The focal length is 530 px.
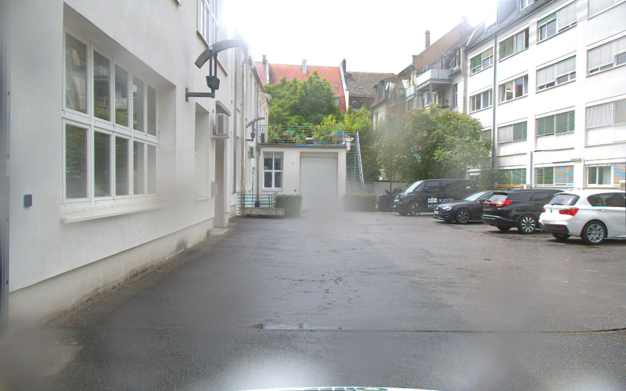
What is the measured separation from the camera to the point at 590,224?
14.2 m

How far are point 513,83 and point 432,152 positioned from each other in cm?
730

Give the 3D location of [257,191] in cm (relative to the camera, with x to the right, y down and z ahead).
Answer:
(-387, -7, 3371)

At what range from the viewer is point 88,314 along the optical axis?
219 inches

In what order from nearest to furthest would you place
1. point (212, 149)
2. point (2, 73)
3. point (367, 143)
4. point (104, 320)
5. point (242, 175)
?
point (2, 73)
point (104, 320)
point (212, 149)
point (242, 175)
point (367, 143)

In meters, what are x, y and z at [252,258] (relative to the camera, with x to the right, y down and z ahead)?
(-1.25, 1.20, 9.99)

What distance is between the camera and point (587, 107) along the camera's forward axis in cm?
2972

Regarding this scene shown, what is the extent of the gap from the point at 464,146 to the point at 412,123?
437 cm

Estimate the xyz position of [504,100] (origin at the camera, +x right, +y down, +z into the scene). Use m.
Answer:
(13.80, -6.51, 39.01)

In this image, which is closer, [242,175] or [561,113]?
[242,175]

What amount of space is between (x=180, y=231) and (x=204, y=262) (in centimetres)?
144

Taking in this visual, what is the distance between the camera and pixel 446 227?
1852 cm

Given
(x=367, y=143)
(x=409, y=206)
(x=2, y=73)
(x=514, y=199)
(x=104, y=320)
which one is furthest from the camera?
(x=367, y=143)

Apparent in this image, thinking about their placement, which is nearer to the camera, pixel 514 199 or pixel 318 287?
pixel 318 287

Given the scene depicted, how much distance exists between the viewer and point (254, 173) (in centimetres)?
3325

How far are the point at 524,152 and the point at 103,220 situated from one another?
34420 mm

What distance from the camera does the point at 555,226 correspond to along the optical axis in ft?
48.5

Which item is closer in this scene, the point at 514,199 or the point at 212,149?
the point at 212,149

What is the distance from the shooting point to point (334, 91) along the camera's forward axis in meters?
65.2

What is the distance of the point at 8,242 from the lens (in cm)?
437

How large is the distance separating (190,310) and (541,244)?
10.1m

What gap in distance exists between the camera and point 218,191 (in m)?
16.7

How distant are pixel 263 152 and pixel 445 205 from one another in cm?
1475
